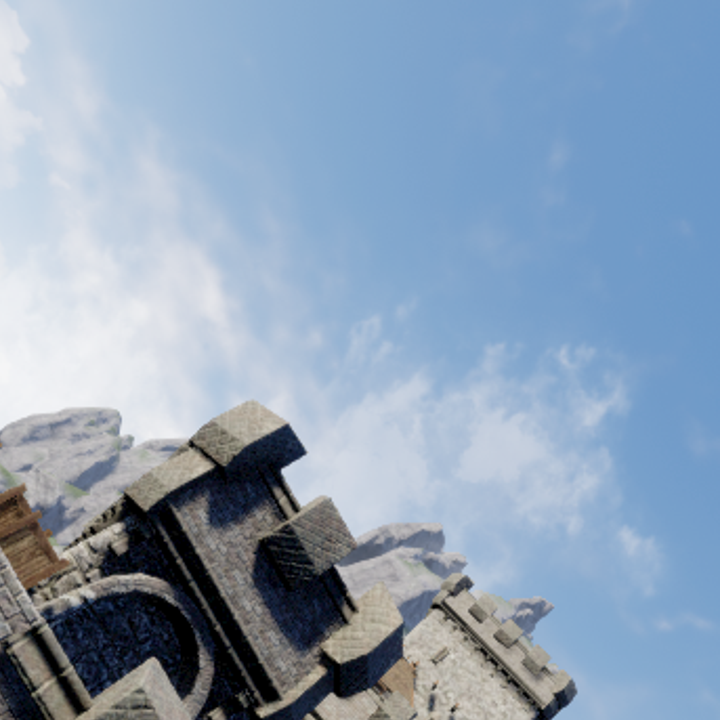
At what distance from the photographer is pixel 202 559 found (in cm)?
1398

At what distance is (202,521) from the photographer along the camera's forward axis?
14.3m

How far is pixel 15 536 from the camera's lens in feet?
40.6

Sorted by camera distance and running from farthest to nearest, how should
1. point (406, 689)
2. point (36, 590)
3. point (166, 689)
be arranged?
point (406, 689)
point (36, 590)
point (166, 689)

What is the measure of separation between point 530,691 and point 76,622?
1472 inches

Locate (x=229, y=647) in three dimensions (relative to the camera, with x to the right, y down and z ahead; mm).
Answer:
(-2646, 5961, 13726)

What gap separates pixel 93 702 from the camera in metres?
8.91

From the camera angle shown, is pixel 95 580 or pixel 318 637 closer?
pixel 95 580

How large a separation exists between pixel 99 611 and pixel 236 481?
17.9ft

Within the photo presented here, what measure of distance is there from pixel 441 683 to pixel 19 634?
4155cm

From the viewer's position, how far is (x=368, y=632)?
48.6ft

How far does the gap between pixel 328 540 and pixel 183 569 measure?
3.13 metres

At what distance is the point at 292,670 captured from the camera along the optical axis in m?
14.1

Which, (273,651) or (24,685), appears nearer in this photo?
(24,685)

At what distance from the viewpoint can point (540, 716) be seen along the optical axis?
43986 millimetres

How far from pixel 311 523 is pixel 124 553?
12.7 feet

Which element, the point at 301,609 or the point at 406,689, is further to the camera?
the point at 406,689

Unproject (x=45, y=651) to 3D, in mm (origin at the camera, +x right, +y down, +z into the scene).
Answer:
(-3977, 3742, 8649)

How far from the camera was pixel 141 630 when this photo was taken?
17087 mm

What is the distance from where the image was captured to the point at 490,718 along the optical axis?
43000 mm

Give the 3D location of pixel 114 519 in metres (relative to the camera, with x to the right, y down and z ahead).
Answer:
(-5.11, 3.41, 14.35)

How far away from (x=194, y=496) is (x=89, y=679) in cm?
587

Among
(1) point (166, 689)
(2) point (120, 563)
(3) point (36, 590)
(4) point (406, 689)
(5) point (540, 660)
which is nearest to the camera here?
(1) point (166, 689)
